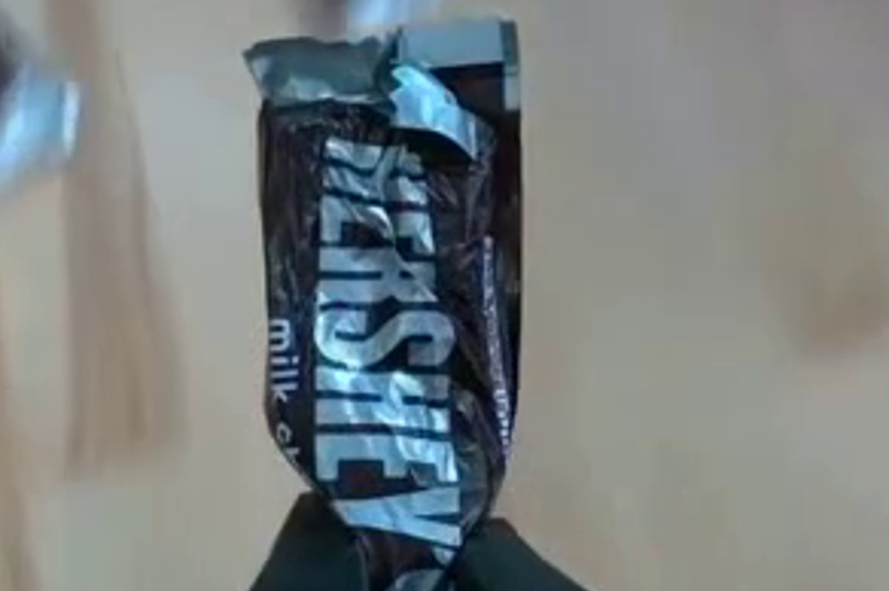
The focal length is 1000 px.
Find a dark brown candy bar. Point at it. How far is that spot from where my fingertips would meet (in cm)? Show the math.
Where the fingertips would meet: at (437, 568), depth ≈ 10.9 cm
Dark brown candy bar: at (391, 114), depth ≈ 10.1 cm
Forward = object depth − fingertip depth = 10.1 − 10.9 = -0.8 cm
Right of the fingertips ≈ -0.5 cm
Down from the fingertips ≈ -4.7 cm
Distance = √(forward² + right² + down²) = √((-0.8)² + (-0.5)² + (-4.7)²) = 4.8 cm
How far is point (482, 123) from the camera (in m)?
0.102
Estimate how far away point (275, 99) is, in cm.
10.2
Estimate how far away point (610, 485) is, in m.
0.224
